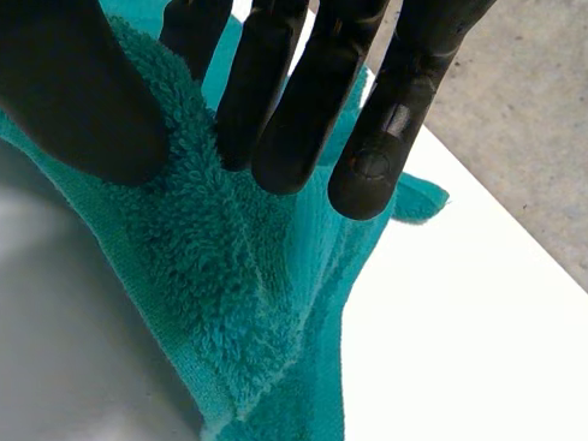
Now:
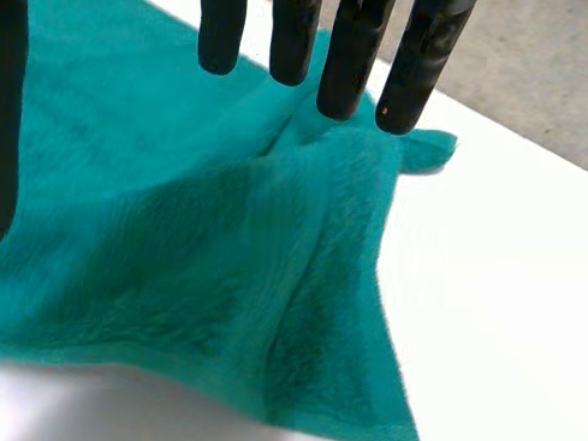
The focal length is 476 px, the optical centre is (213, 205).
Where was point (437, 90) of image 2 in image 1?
[435, 137]
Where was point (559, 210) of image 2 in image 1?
[517, 287]
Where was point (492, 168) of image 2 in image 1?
[467, 230]
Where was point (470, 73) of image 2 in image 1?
[471, 131]
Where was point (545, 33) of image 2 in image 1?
[552, 113]
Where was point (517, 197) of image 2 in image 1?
[483, 264]
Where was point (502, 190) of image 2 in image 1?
[471, 254]
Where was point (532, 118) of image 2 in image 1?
[515, 190]
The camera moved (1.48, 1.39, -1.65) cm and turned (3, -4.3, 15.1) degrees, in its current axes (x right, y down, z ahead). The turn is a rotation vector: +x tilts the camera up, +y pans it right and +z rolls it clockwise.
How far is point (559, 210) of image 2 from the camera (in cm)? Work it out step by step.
In image 1: (517, 287)
Lens distortion: small
With the camera's turn undone = (517, 287) rotated by (-3, 4.3, -15.1) degrees = (587, 225)
Shift in x = 587 - 559 = 28 px
Pixels from centre = 587 - 213 = 374 px
Depth = (focal length * move right - pixels from centre * move ahead) / shift = (476 * 1.48 - 374 * (-1.65)) / 28 = (704.48 - (-617.1)) / 28 = 1321.58 / 28 = 47.2 cm
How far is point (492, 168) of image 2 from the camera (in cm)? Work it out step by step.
In image 1: (467, 230)
Lens distortion: small
With the camera's turn undone = (467, 230) rotated by (-3, 4.3, -15.1) degrees = (516, 181)
Shift in x = 516 - 492 = 24 px
Pixels from centre = 516 - 213 = 303 px
Depth = (focal length * move right - pixels from centre * move ahead) / shift = (476 * 1.48 - 303 * (-1.65)) / 24 = (704.48 - (-499.95)) / 24 = 1204.43 / 24 = 50.2 cm
